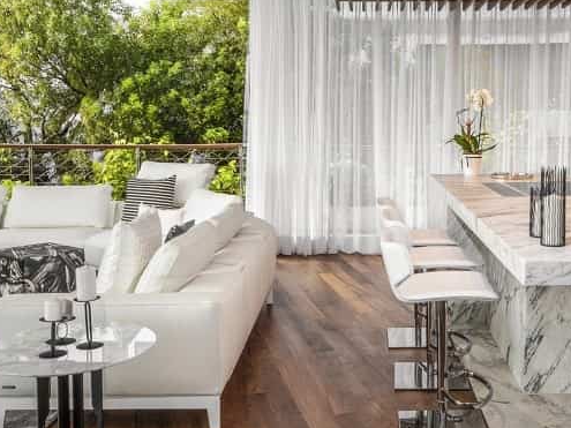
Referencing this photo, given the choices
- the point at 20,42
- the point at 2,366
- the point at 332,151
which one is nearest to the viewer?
the point at 2,366

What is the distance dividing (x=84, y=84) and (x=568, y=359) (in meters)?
9.48

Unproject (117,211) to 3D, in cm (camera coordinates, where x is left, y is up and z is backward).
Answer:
(142, 3, -637)

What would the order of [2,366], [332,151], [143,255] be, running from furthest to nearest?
1. [332,151]
2. [143,255]
3. [2,366]

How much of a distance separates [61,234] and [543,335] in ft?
12.3

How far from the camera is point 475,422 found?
127 inches

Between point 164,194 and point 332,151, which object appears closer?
point 164,194

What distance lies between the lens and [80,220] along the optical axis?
20.0ft

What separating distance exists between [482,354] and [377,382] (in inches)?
29.0

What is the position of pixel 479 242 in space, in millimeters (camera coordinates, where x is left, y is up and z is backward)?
(-1210, -178, -4614)

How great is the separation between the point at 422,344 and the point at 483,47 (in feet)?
12.4

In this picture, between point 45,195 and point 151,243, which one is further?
point 45,195

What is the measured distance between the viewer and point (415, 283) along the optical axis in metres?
3.02

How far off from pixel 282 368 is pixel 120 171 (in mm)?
6600

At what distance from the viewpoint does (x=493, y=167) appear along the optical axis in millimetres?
7248

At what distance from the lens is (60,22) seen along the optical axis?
11318mm

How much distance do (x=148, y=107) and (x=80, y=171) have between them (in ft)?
5.95

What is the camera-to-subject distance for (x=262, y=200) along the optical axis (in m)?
7.08

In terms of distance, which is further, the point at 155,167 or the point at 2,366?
the point at 155,167

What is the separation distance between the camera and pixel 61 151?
34.7 ft

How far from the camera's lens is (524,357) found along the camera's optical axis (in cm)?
356

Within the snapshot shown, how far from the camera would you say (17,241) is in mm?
5722

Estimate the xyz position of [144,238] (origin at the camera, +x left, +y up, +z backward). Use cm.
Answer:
(65, -11, -349)
